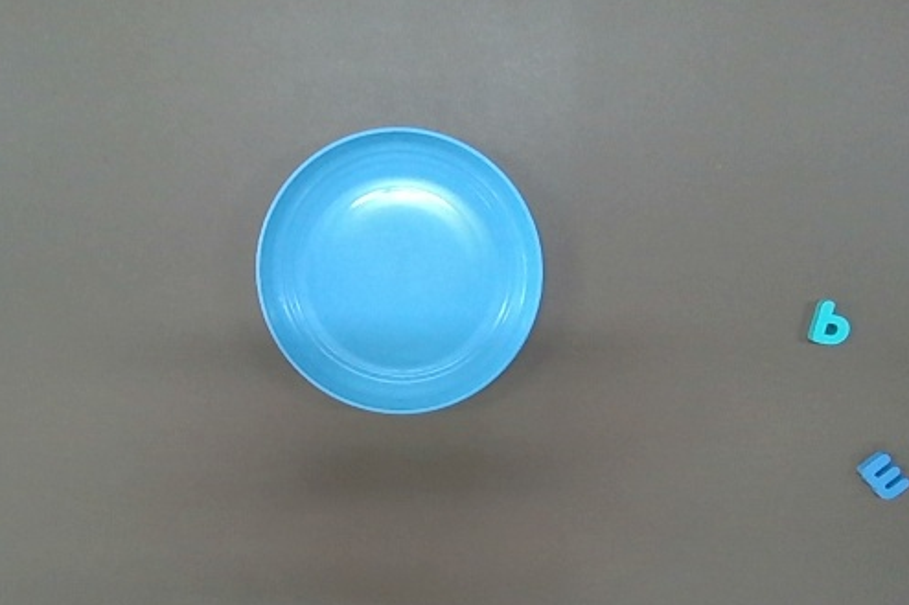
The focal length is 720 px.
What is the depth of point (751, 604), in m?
0.582
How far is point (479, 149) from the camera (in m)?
0.492
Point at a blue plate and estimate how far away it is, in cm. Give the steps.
Pixel: (400, 258)
Edges: (256, 271), (541, 271)
Apparent size = 541 - 256 = 285 px
Real size ≈ 19.6 cm
Depth = focal length × real size / apparent size = 720 × 19.6 / 285 = 49.5 cm
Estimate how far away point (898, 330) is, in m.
0.520
